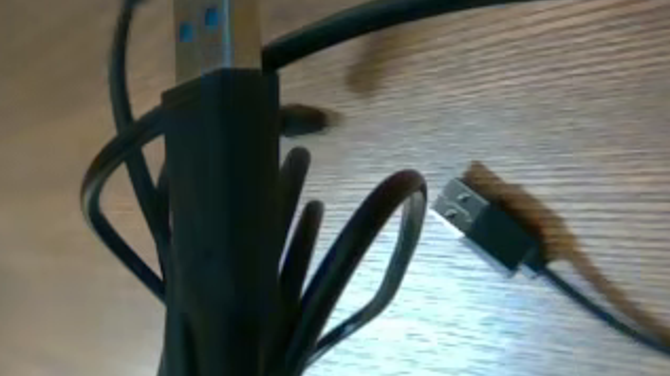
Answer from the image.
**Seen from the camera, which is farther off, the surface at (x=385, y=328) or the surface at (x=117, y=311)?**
surface at (x=117, y=311)

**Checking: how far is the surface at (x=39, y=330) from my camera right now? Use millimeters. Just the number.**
545

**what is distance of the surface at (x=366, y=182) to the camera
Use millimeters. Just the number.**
235

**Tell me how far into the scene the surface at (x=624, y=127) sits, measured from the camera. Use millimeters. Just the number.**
173

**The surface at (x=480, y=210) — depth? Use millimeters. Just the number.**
205

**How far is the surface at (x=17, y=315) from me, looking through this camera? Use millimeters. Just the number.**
570

